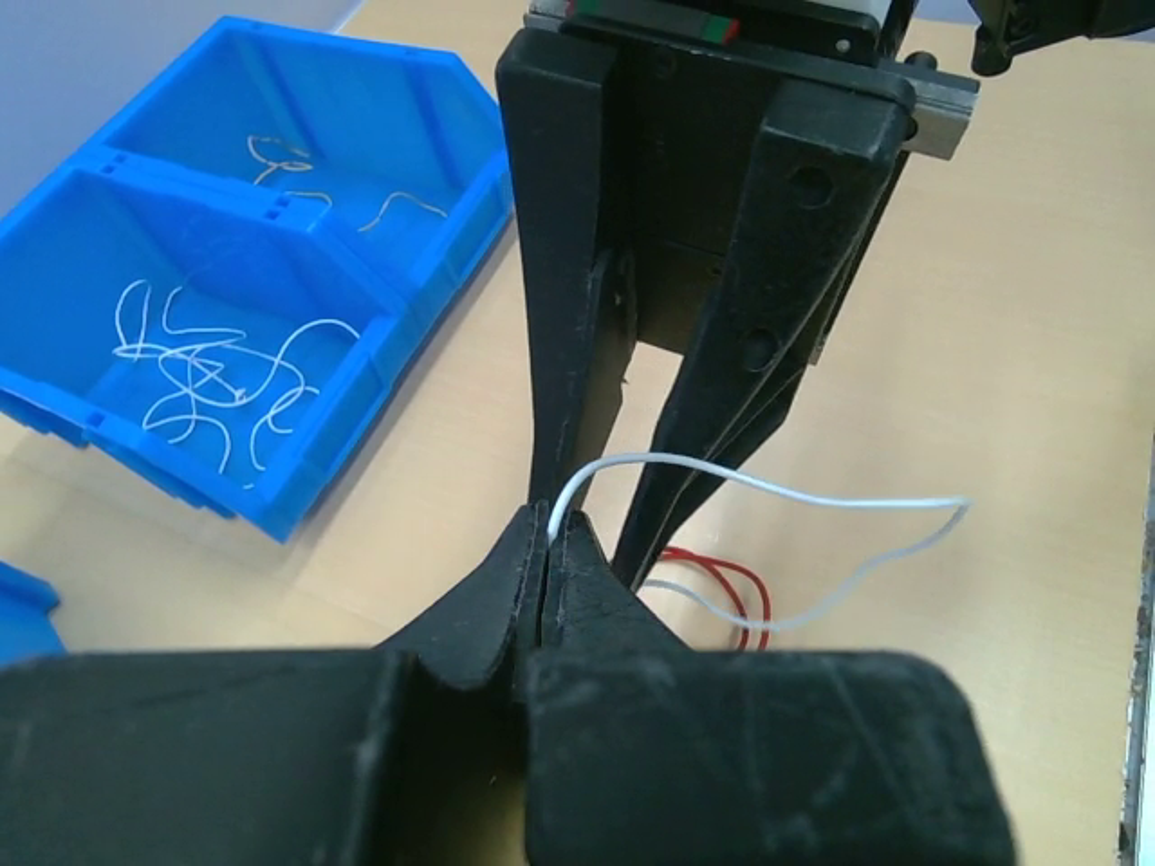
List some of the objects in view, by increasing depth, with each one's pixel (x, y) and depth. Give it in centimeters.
blue plastic bin: [27, 601], 39.5 cm
blue plastic bin: [222, 293], 50.1 cm

